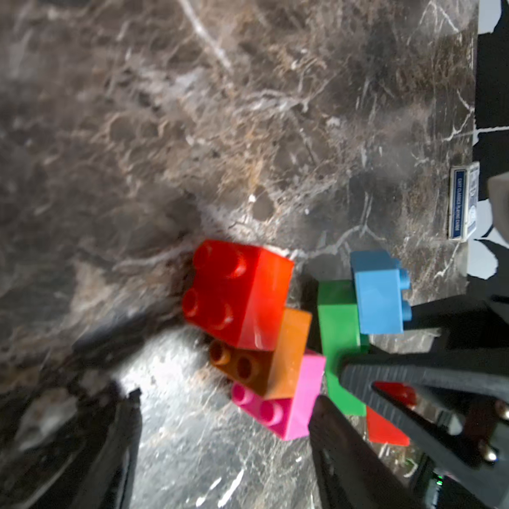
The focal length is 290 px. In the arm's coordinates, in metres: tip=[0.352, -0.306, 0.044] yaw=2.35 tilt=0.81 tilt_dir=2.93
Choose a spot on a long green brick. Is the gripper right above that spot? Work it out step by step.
Long green brick: at (337, 326)
Where the gripper would land: (177, 378)
Offset right in the image: about 0.083 m
Offset up in the image: about 0.008 m
Image right, in the arm's axes = (cos(yaw), sin(yaw)) = (cos(2.35), sin(2.35)) = (-0.703, 0.711)
Image up, in the arm's axes = (-sin(yaw), cos(yaw)) = (-0.711, -0.703)
Move = offset right * image right + offset up * image up = 0.083 * (-0.703, 0.711) + 0.008 * (-0.711, -0.703) = (-0.064, 0.053) m
New position = tip + move = (0.352, -0.306) + (-0.064, 0.053) = (0.288, -0.253) m
Length of the move = sqrt((-0.064)^2 + 0.053^2) = 0.083 m
Lined up (within 0.02 m)? 0.083 >= 0.02, so no
